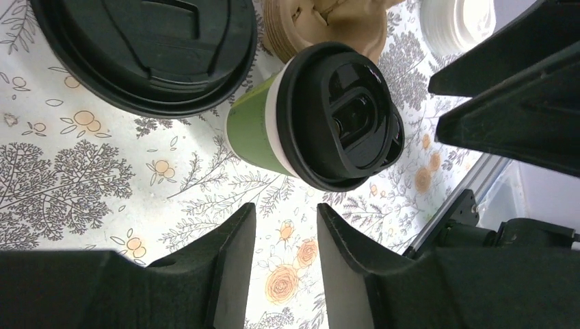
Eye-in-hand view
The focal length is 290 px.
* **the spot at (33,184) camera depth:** 0.186 meters
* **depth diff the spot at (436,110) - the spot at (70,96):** 0.246 meters
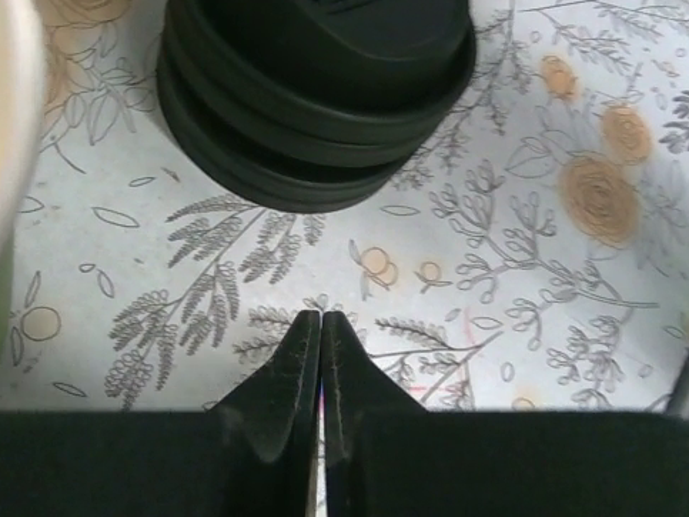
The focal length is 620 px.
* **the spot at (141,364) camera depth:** 0.163 meters
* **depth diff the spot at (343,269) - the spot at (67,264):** 0.031 meters
